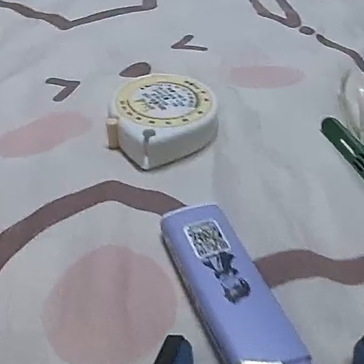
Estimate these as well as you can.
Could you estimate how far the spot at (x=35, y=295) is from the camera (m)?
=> Depth: 0.132 m.
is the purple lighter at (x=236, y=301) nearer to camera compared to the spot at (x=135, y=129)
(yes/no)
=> Yes.
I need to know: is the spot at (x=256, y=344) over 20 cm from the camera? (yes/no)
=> No.
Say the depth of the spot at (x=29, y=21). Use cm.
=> Around 29.1 cm.
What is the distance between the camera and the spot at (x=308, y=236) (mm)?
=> Roughly 154 mm.
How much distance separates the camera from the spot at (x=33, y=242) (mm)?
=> Roughly 149 mm.
